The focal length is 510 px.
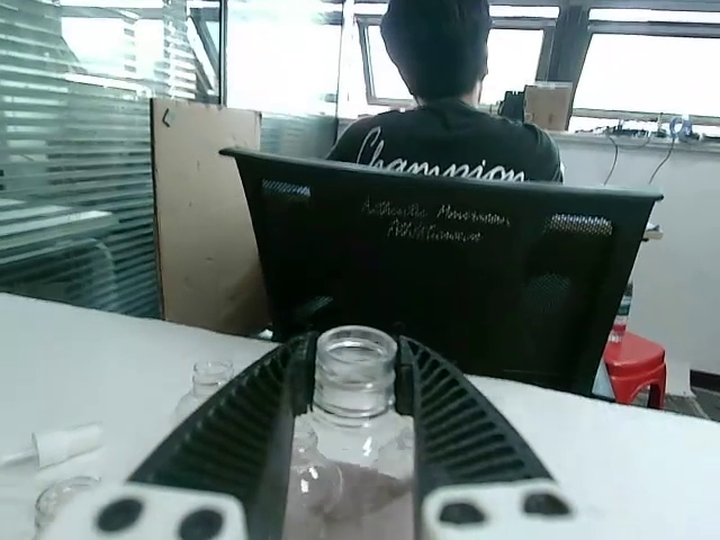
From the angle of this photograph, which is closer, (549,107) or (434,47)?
(434,47)

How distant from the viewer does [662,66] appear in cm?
200.2

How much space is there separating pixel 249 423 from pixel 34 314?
0.555 metres

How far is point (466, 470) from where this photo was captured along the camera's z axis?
0.277ft

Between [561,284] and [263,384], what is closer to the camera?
[263,384]

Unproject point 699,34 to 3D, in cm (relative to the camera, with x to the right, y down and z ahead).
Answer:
(126.0, -90.5, 193.5)

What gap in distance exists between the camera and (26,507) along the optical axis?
0.296 m

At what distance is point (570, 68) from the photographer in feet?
6.900

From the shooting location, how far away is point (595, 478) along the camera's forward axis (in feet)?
1.194

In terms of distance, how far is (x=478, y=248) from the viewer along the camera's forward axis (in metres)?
0.583

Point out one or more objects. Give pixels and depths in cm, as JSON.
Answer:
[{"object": "black chair", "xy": [450, 282], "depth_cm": 60.8}]

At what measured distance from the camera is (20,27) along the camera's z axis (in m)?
0.857

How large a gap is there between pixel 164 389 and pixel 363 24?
2.129m

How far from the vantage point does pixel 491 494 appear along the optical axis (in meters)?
0.074

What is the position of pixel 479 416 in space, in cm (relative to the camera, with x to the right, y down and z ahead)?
(2.1, 2.8, 9.7)

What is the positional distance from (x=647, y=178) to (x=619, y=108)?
0.309m

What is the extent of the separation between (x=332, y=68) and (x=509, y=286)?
1.579 meters

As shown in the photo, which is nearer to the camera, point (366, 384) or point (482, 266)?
point (366, 384)
